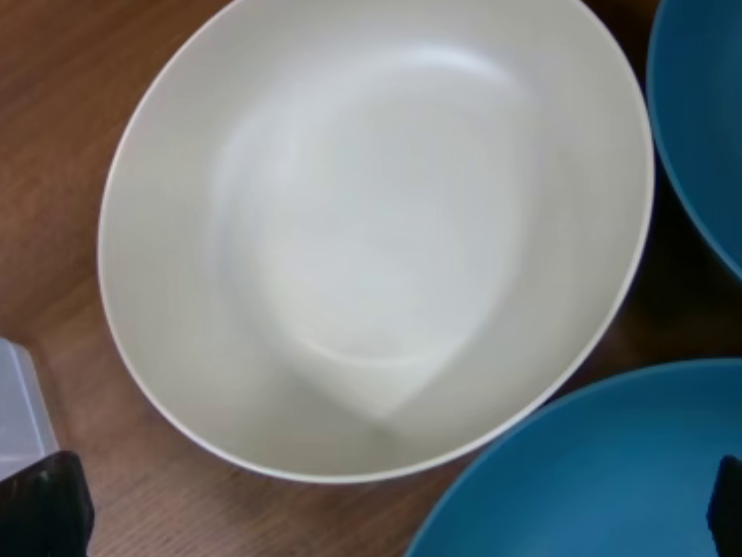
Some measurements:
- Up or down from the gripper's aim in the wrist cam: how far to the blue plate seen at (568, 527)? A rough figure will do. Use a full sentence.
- Aligning the fingers with the blue plate seen at (568, 527), as seen in the wrist camera, takes a vertical move of 10 cm down.
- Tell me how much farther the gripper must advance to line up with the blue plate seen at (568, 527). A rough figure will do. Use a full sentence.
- Moving straight along its axis, the tool tip reaches the level of the blue plate seen at (568, 527) after 8 cm.
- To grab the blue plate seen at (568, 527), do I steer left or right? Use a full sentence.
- The side of the gripper that the blue plate seen at (568, 527) is on is the right.
